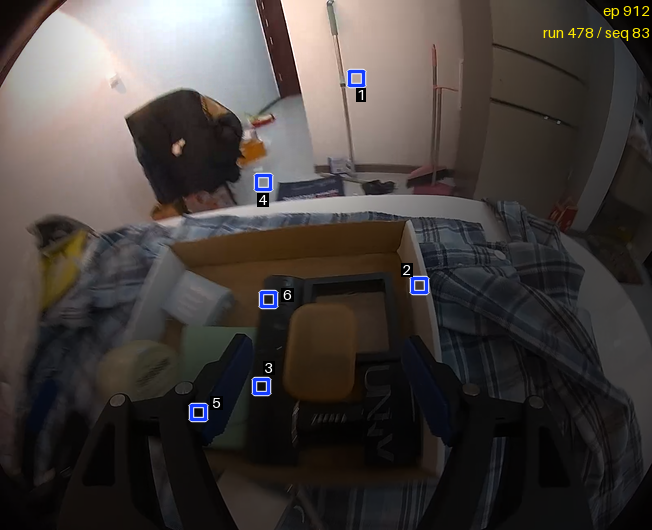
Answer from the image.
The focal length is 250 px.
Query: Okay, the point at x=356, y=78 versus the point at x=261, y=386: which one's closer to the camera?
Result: The point at x=261, y=386 is in front.
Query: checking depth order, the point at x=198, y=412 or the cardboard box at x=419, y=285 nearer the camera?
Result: The point at x=198, y=412.
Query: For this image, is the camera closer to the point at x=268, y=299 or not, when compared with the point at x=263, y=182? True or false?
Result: true
